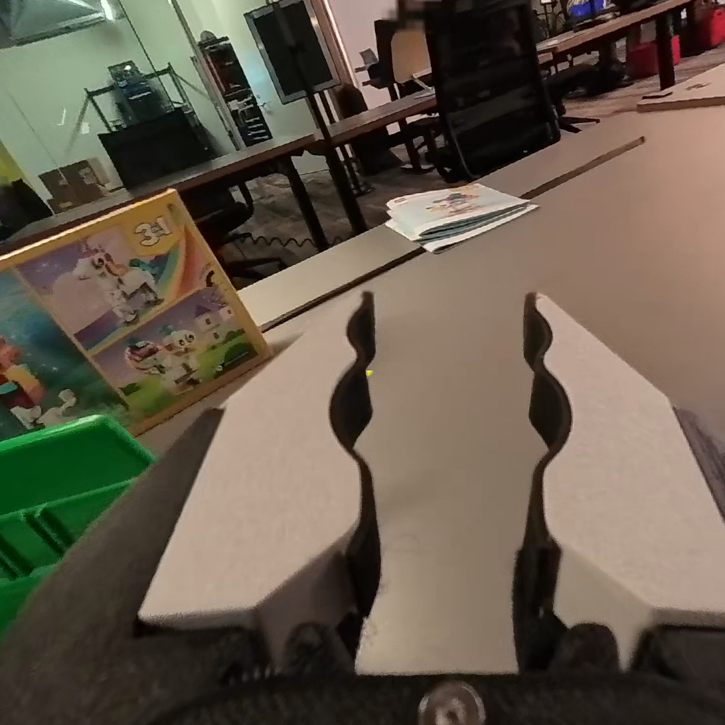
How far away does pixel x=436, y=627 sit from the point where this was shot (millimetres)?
191 millimetres
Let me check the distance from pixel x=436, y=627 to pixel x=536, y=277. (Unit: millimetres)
286 millimetres
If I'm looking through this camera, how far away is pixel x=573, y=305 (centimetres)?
33.9 centimetres
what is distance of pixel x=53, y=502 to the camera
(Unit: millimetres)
211 millimetres
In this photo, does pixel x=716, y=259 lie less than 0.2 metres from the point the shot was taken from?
no
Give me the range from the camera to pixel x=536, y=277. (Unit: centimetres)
40.0 centimetres
